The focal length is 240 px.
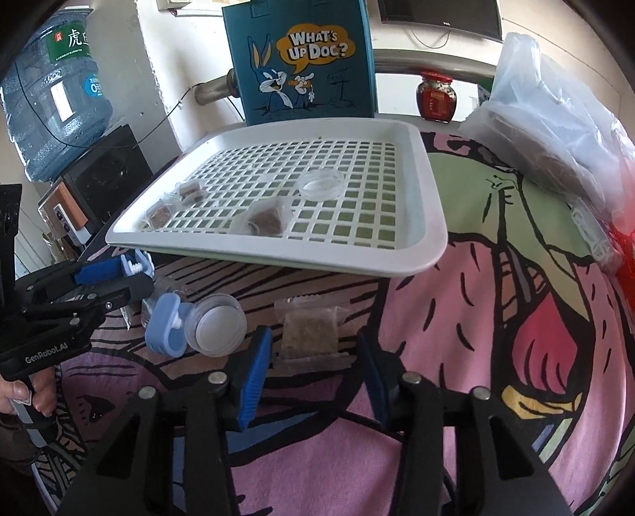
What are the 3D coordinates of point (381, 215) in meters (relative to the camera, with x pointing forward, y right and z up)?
(0.177, 0.051, 0.040)

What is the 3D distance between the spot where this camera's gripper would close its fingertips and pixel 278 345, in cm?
2.4

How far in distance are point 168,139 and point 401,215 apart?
0.548m

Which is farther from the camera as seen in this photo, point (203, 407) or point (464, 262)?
point (464, 262)

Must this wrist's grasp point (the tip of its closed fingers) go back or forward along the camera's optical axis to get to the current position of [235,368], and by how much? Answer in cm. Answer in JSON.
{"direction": "back", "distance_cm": 4.6}

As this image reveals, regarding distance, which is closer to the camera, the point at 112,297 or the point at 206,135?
the point at 112,297

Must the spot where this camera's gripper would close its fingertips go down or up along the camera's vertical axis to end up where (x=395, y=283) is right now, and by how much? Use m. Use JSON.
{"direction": "up", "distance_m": 0.026}

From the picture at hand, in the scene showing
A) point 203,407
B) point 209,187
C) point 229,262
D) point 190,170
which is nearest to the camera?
point 203,407

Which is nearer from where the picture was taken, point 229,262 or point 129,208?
point 229,262

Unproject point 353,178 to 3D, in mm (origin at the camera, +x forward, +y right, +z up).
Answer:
(215, 36, 83)

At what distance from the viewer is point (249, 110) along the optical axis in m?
0.402

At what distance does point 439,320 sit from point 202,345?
0.473 ft

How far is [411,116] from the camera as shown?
403 millimetres

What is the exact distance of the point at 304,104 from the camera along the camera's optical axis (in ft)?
1.255

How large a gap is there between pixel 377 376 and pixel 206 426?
0.059 m

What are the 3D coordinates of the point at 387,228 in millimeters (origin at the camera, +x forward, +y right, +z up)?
(167, 52, 29)

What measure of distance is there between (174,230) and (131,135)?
0.427m

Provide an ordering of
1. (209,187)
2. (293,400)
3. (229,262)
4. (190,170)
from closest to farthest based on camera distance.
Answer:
(293,400) → (229,262) → (209,187) → (190,170)

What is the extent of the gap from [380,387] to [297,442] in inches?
2.27

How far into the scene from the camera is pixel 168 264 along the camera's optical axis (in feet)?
0.639

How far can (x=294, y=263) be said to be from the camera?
12.7 centimetres

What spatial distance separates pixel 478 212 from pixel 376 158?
12.5 cm

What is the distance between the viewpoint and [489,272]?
0.139 meters

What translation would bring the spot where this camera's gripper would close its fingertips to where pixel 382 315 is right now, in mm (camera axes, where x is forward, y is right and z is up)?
(6, 38, 9)

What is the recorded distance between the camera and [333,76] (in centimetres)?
33.2

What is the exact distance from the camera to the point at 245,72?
1.112ft

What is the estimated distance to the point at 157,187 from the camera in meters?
0.253
